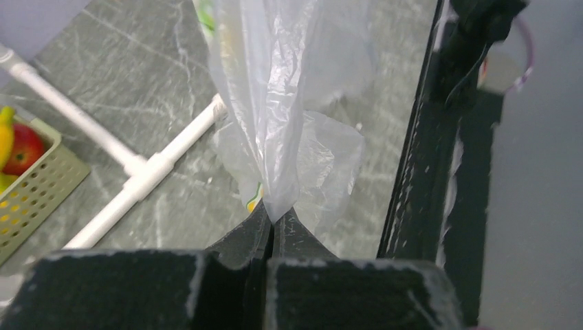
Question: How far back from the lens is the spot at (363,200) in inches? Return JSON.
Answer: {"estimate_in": 16.3}

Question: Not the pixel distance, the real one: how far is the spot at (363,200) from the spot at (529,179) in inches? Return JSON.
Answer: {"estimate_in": 9.3}

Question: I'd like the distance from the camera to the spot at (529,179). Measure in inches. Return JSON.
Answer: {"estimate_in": 16.2}

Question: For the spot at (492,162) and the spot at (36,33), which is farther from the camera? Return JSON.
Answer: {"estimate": "spot at (36,33)"}

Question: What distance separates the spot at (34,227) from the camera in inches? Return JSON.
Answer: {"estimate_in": 16.1}

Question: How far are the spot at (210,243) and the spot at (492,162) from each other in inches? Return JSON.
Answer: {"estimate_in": 16.4}

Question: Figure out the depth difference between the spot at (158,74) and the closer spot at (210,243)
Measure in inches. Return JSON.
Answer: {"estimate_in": 5.5}

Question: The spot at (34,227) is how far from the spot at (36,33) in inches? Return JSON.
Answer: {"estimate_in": 15.7}

